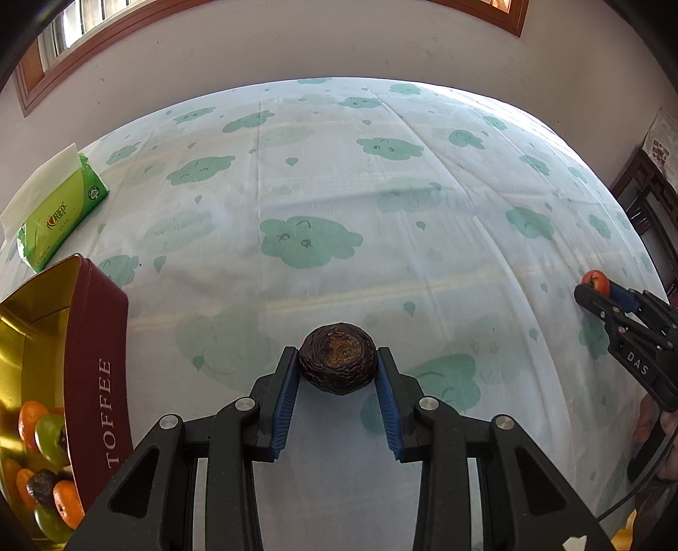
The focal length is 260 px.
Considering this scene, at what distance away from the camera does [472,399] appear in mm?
120

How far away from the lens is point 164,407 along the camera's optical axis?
0.362 ft

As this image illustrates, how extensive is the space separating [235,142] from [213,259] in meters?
0.157

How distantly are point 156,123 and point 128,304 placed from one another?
0.345 metres

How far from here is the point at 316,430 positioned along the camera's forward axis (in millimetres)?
113

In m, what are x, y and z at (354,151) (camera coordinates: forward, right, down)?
(0.223, 0.016, -0.129)

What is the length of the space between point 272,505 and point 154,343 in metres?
0.113

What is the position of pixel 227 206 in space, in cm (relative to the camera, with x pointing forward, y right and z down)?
(18.2, -8.5, -6.3)

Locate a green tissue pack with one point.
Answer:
(59,212)

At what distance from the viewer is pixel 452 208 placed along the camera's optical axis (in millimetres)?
191

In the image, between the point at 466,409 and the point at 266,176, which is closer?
the point at 466,409

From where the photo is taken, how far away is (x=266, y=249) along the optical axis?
162 millimetres

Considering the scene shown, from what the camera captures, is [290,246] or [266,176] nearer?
[290,246]

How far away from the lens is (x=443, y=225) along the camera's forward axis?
181 millimetres

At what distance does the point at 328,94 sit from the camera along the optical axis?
0.307 m

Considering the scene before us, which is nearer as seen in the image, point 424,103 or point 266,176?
point 266,176

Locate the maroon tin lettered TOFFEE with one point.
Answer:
[100, 369]

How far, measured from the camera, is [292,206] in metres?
0.182

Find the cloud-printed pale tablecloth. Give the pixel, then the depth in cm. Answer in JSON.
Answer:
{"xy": [382, 204], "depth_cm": 18.8}

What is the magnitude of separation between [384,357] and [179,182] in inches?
9.19
